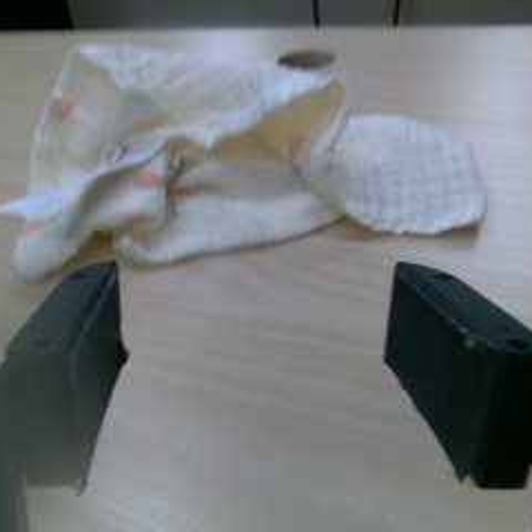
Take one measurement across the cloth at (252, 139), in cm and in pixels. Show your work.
Real size ≈ 22.8 cm
Edges: (29, 166), (414, 121)
Apparent size = sqrt((414 - 29)^2 + (166 - 121)^2) = 388 px
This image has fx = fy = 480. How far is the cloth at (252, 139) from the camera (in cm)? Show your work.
Depth = focal length * real size / apparent size = 480 * 22.8 / 388 = 28.2 cm
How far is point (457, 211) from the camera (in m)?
0.23
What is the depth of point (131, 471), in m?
0.16
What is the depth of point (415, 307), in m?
0.09
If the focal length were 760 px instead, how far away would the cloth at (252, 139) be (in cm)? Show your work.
Depth = focal length * real size / apparent size = 760 * 22.8 / 388 = 44.7 cm
